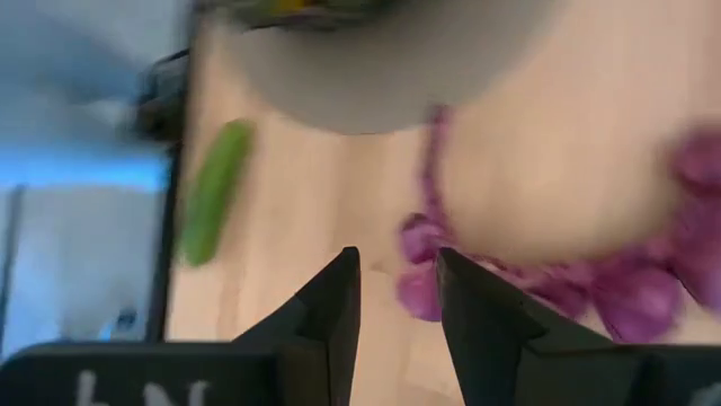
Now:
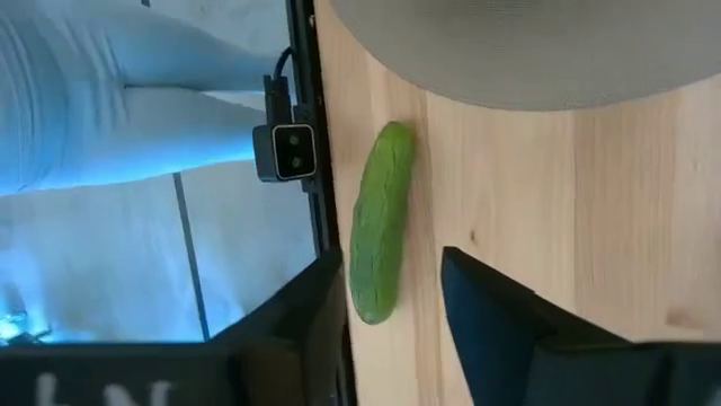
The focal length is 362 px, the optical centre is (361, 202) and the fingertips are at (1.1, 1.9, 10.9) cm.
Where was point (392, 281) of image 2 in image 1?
[214, 233]
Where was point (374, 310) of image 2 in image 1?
[198, 252]
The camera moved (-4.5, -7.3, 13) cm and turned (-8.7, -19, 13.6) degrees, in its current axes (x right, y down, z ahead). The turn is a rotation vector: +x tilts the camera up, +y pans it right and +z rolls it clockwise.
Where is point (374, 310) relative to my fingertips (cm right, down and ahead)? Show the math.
In image 1: (198, 252)
Lens distortion: small
With the camera's turn undone = (198, 252) rotated by (8.7, 19, -13.6) degrees = (336, 215)
Disparity in y = 215 - 310 = -95 px
Pixels from centre = 215 - 202 = 13 px
Depth = (focal length * move down - pixels from centre * move ahead) / disparity = (362 * (-7.3) - 13 * 13) / (-95) = (-2642.6 - 169) / (-95) = -2811.6 / (-95) = 29.6 cm
Right of the camera = (x - centre x) * depth / focal length = (374 - 361) * 29.6 / 362 = 1.1 cm
Down from the camera = (y - centre y) * depth / focal length = (310 - 202) * 29.6 / 362 = 8.8 cm
From the fingertips = (right, down, depth) - fingertips = (1.1, 8.8, 29.6) - (1.1, 1.9, 10.9) = (0.0, 6.9, 18.7) cm
If I closed now, would that point be between the fingertips? no
